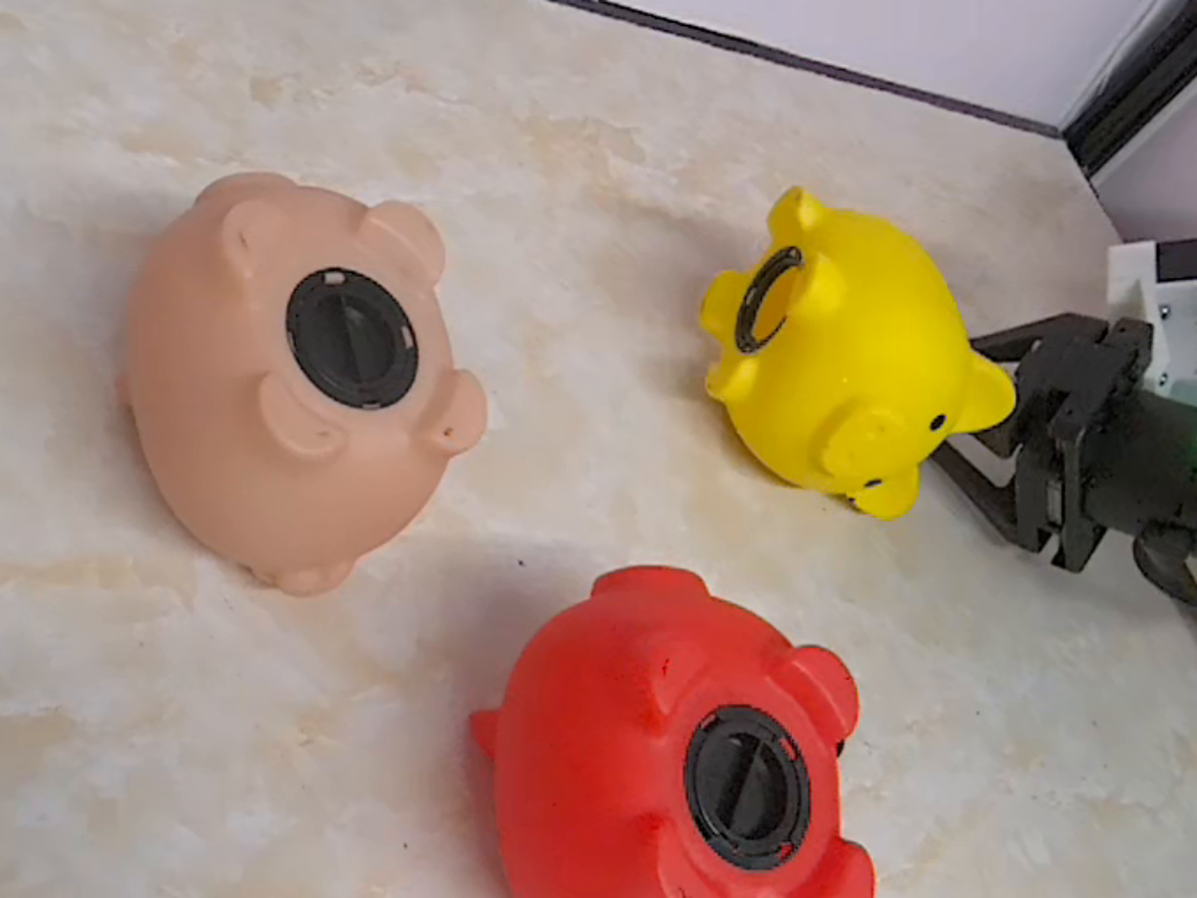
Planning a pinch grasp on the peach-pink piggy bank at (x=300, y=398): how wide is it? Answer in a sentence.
The width of the peach-pink piggy bank at (x=300, y=398) is 0.108 m.
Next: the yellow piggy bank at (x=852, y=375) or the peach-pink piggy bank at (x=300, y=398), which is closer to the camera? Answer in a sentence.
In this photo, of the yellow piggy bank at (x=852, y=375) and the peach-pink piggy bank at (x=300, y=398), the one closer to the camera is the peach-pink piggy bank.
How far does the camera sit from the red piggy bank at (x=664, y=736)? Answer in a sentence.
The distance from the camera to the red piggy bank at (x=664, y=736) comes out to 0.321 m.
